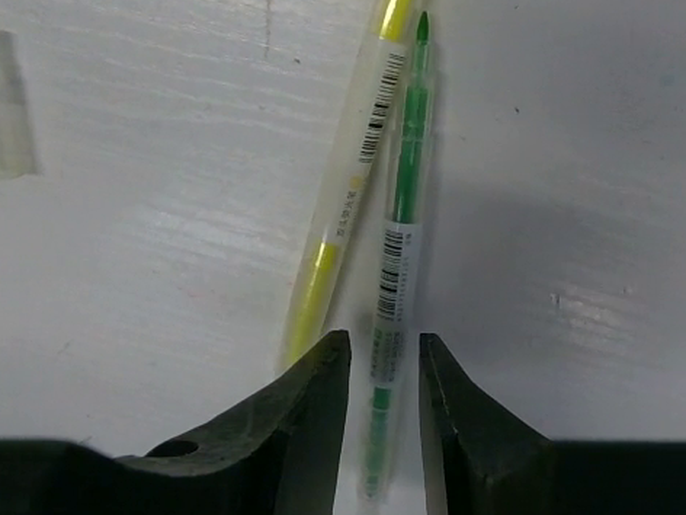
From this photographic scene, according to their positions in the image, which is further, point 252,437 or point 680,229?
point 680,229

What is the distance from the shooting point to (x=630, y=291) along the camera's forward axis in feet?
0.471

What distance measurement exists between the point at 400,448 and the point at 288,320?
5.4 centimetres

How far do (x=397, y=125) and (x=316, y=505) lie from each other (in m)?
0.084

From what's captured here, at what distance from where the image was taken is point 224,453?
0.075m

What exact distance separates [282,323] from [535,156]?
8.0 cm

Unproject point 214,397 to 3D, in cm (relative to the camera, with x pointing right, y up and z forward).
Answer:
(-3.8, -4.2, 17.3)

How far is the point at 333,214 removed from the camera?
0.476 feet

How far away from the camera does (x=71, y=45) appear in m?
0.137

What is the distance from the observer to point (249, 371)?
0.168 m

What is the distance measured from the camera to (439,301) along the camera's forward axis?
0.151m

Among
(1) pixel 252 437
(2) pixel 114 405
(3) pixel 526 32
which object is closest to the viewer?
(1) pixel 252 437

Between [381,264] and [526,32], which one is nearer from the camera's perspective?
[526,32]

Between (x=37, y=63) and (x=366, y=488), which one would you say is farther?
(x=366, y=488)

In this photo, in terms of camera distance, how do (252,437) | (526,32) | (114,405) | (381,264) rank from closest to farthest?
1. (252,437)
2. (526,32)
3. (381,264)
4. (114,405)

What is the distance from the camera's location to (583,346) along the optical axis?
0.152 m

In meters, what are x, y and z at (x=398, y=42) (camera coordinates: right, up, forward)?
(0.013, 0.047, 0.126)

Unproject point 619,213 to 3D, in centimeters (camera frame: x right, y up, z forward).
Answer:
(6.9, 1.1, 13.6)

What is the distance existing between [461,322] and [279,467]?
9.0cm

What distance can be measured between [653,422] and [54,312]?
0.176 meters

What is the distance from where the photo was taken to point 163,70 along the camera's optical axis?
13.6 cm

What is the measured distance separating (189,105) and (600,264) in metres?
0.109

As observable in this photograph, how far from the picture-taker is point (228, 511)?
0.171 ft
